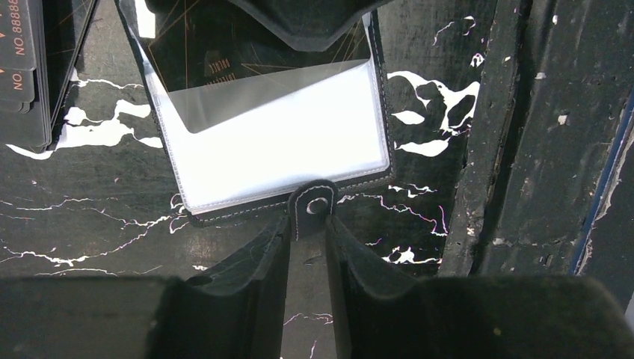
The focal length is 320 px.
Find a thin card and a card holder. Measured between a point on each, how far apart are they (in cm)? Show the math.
Thin card: at (16, 78), depth ≈ 11.5 cm
Card holder: at (271, 129), depth ≈ 14.1 cm
Gap across the image ≈ 9.0 cm
Depth gap = 14.1 - 11.5 = 2.6 cm
Straight-line distance = √(gap across the image² + depth gap²) = √(9.0² + 2.6²) = 9.4 cm
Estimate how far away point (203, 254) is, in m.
0.16
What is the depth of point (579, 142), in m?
0.18
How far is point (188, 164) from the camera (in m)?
0.14
